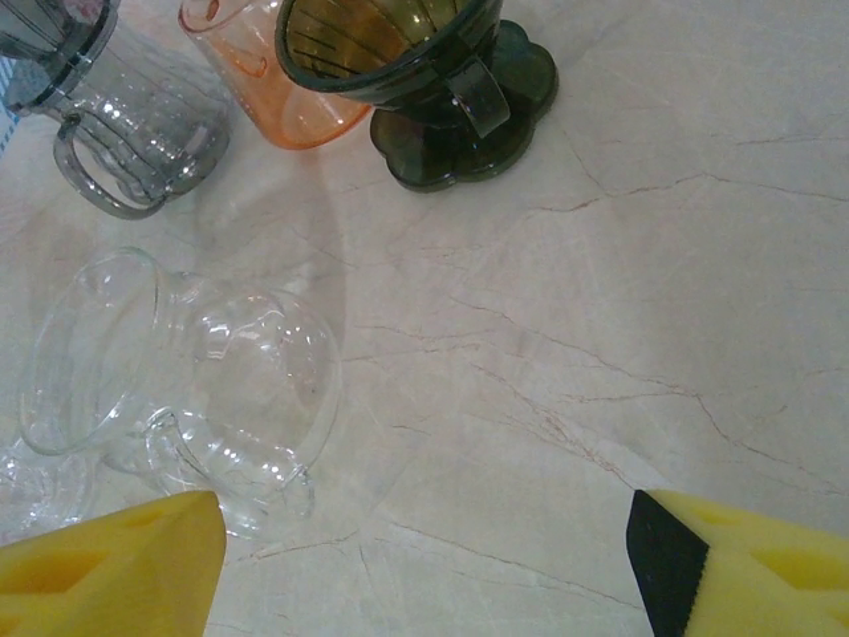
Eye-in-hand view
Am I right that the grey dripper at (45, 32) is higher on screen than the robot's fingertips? yes
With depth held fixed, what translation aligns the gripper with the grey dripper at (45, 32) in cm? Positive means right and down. -19.9, -8.8
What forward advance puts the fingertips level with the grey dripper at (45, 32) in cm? 24.3
